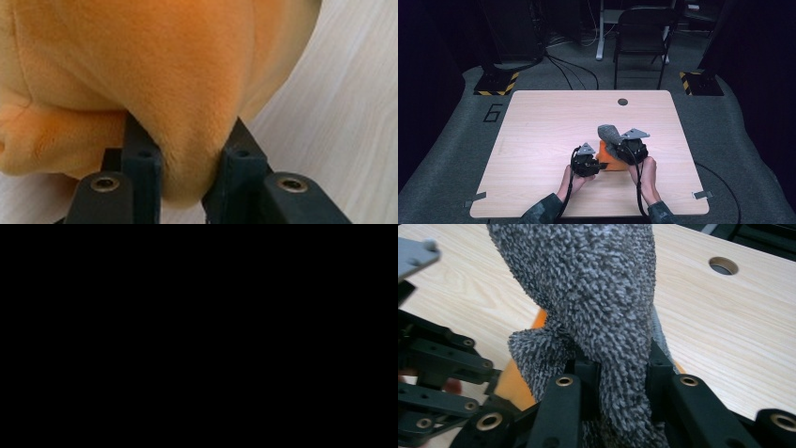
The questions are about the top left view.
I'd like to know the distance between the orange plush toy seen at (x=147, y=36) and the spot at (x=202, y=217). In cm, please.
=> My estimate is 10.4 centimeters.
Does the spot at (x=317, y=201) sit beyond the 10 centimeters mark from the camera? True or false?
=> false
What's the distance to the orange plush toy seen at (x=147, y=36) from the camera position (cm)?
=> That's 7.2 centimeters.
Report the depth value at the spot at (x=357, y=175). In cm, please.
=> I'd say 20.6 centimeters.
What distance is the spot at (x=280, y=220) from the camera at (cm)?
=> About 6.6 centimeters.
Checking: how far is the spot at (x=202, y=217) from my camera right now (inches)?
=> That's 6.1 inches.
